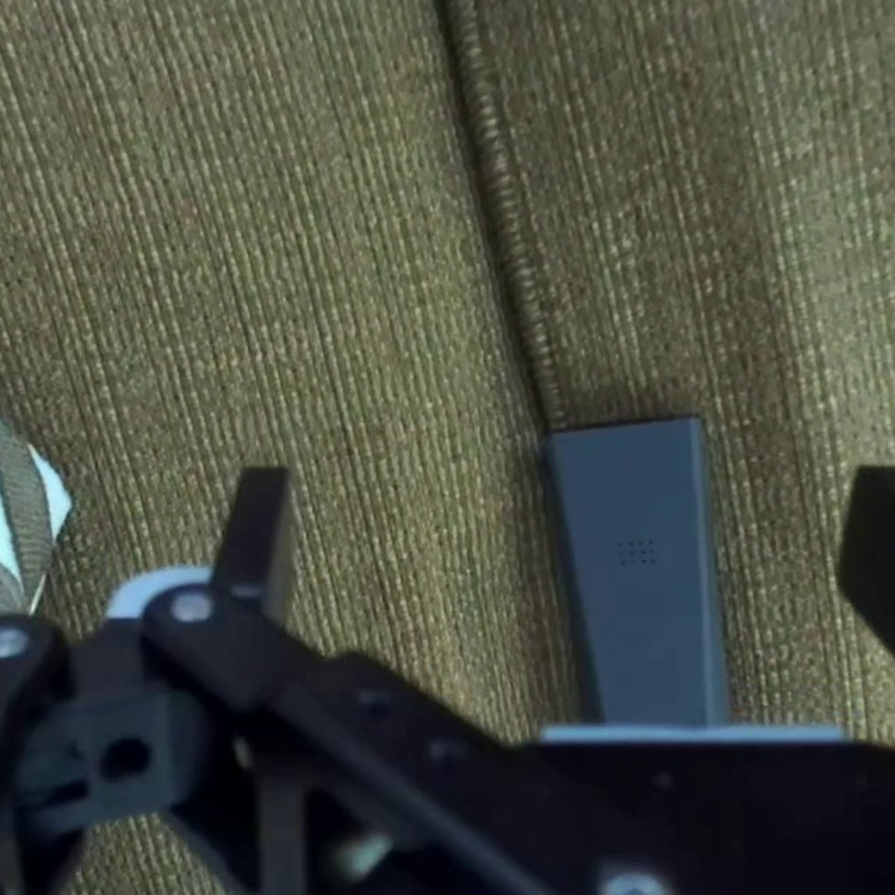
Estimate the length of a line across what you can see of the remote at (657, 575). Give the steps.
Physical span ≈ 4.3 cm
Endpoints: (567, 584), (715, 570)
Span in pixels = √((715 − 567)² + (584 − 570)²) = 149 px
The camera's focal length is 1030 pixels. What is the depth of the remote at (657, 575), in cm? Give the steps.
Depth = focal length × physical span / span in pixels = 1030 × 4.3 / 149 = 29.7 cm
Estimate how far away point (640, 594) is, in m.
0.30
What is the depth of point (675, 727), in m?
0.30
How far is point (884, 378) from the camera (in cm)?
29.6
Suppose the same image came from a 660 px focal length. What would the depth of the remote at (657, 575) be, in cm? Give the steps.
Depth = focal length × physical span / span in pixels = 660 × 4.3 / 149 = 19.0 cm
